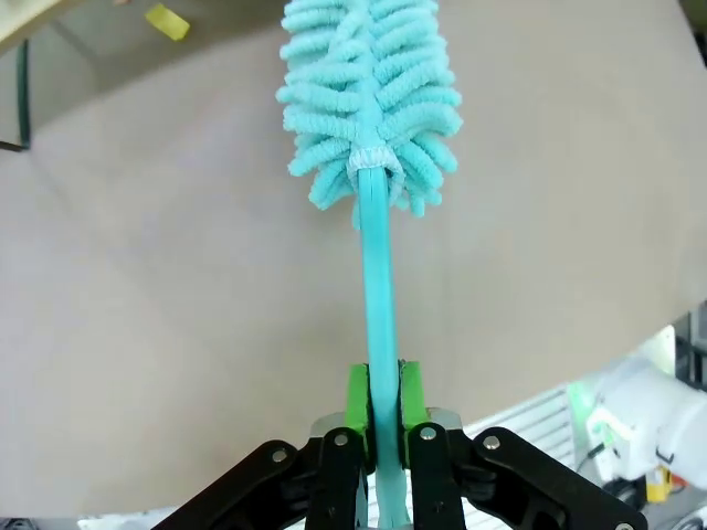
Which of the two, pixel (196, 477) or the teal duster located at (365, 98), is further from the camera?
Pixel (196, 477)
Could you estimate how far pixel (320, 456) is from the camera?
About 97 mm
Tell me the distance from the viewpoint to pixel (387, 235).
About 130 mm
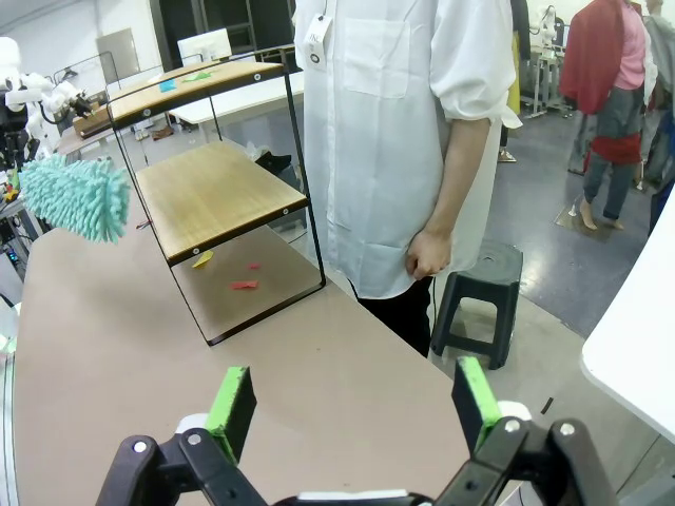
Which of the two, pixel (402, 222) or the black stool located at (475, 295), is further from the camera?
The black stool located at (475, 295)
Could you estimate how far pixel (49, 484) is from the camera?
About 340 mm
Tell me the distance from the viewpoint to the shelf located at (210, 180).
About 601 mm
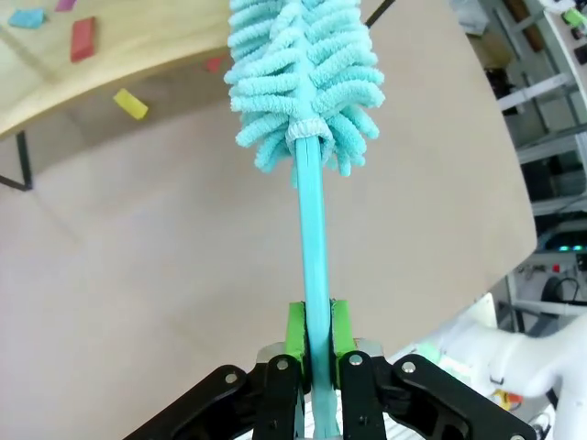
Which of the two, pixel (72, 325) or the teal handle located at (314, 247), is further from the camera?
Pixel (72, 325)
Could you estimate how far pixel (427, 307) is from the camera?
About 479 mm
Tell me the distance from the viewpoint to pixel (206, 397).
About 93 mm
